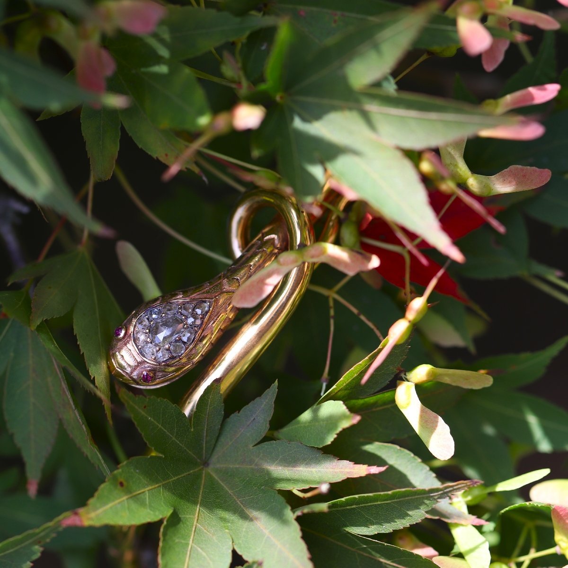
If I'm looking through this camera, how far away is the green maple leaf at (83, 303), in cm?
15.3 centimeters
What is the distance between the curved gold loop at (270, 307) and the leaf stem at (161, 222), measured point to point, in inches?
1.3 inches
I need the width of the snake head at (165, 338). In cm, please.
1.3 centimeters
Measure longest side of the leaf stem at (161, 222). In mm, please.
29 millimeters
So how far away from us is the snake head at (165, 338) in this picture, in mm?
140 millimeters
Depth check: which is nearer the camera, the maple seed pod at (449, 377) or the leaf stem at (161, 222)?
The maple seed pod
